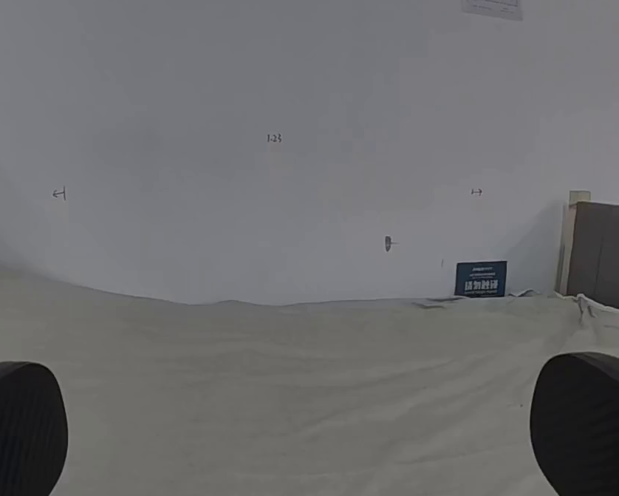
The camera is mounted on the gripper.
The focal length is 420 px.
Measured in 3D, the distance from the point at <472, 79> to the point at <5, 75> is 148 cm.
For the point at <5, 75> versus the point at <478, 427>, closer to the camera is the point at <478, 427>.
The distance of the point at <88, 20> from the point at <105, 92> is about 24 cm.
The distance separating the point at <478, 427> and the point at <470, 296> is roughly 73 cm.
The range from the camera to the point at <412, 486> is 47 cm.
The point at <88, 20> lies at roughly 101 cm from the camera.
